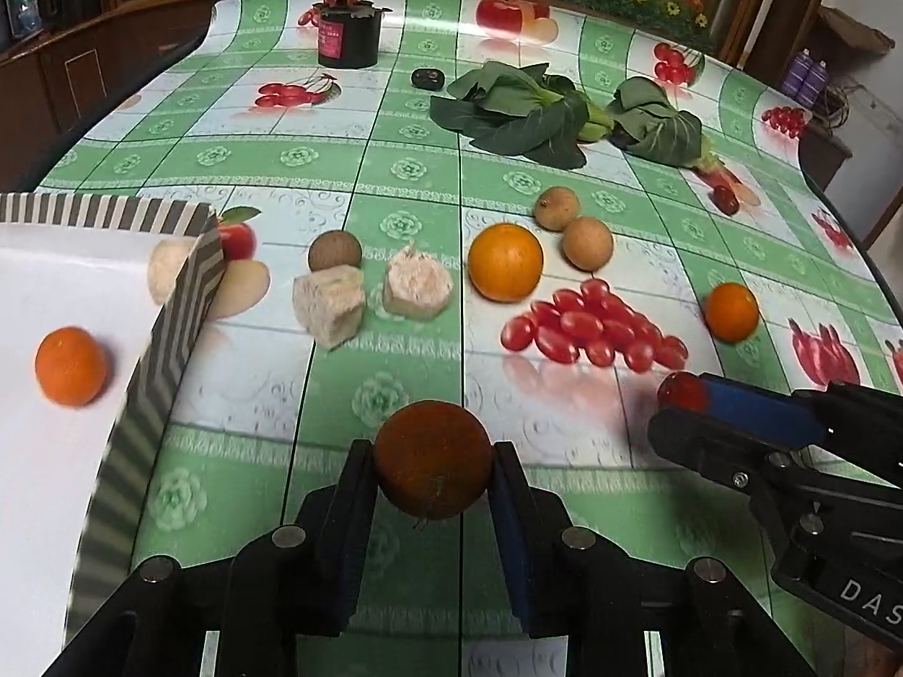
Can you tell me whether the small tangerine at (73,367) or the black jar is closer to the camera?
the small tangerine

Planning a pinch grasp on the dark orange tangerine at (434,463): how wide is it?
about 29 mm

distance from camera to the dark orange tangerine at (434,463)?
about 102 mm

